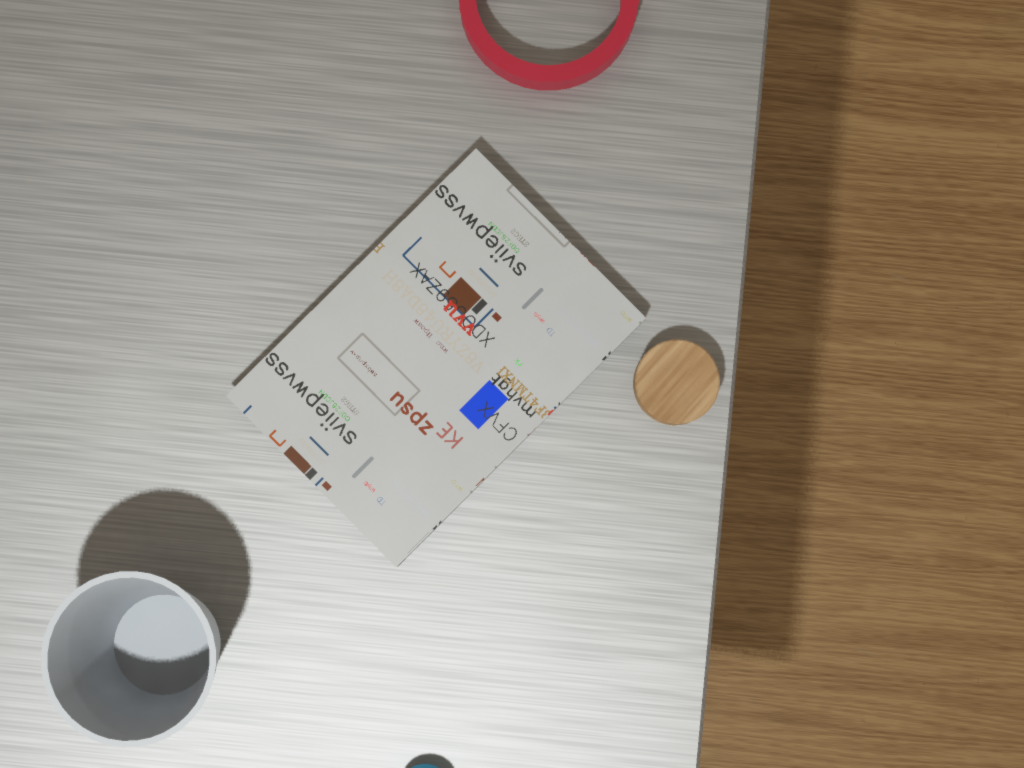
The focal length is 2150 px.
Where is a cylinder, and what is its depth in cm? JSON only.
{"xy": [676, 382], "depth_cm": 110.3}
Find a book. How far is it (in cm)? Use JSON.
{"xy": [436, 357], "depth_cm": 110.7}
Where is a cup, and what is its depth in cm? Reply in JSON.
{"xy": [129, 658], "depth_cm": 111.3}
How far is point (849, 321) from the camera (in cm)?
178.5
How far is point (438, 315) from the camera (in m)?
1.11
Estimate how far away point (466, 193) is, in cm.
111.2
